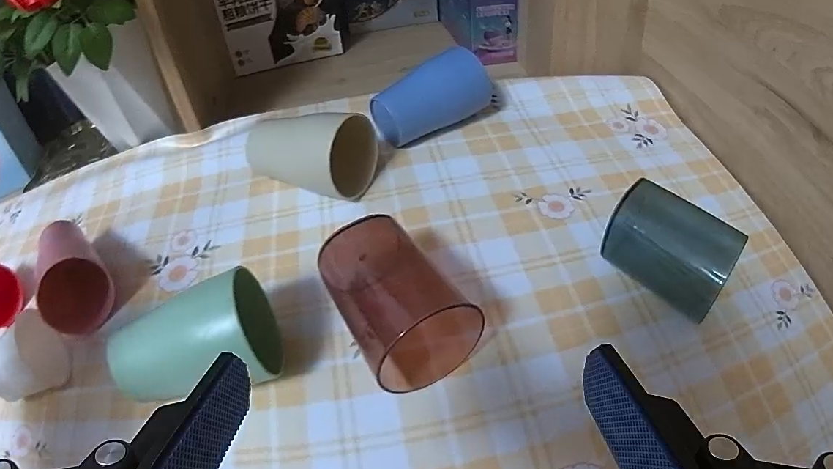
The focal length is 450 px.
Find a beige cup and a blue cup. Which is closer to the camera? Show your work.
Beige cup: pixel (328, 153), depth: about 32.9 cm
Blue cup: pixel (449, 87), depth: about 39.9 cm
Depths: 32.9 < 39.9
Answer: beige cup
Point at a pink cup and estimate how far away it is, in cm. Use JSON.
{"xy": [75, 289], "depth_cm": 30.7}
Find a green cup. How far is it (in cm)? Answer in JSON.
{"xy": [161, 355], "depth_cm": 22.7}
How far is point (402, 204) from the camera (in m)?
0.370
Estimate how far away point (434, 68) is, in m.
0.401
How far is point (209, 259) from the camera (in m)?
0.346
